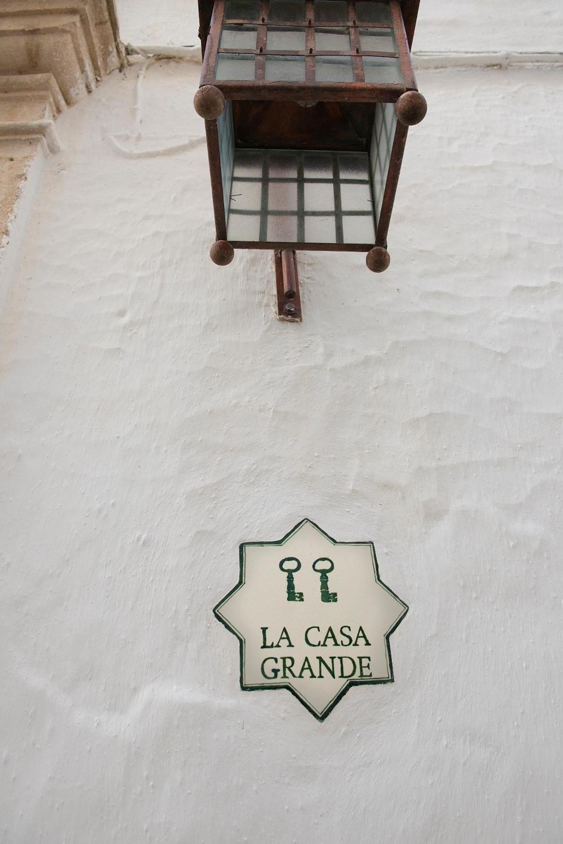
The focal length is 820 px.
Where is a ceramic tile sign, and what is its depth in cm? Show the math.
Location: (312, 617)
Edge pixels: (263, 542), (356, 684)
Apparent span = √((356 − 263)² + (684 − 542)²) = 170 px
True span ≈ 24.9 cm
Depth = focal length × true span / apparent span = 820 × 24.9 / 170 = 120.1 cm
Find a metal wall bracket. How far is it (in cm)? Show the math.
Location: (287, 286)
Edge pixels: (284, 249), (291, 321)
Apparent span = √((291 − 284)² + (321 − 249)²) = 72 px
True span ≈ 13.1 cm
Depth = focal length × true span / apparent span = 820 × 13.1 / 72 = 149.2 cm
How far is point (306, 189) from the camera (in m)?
1.314
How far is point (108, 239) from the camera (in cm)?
159.9
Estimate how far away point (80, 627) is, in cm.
120.0
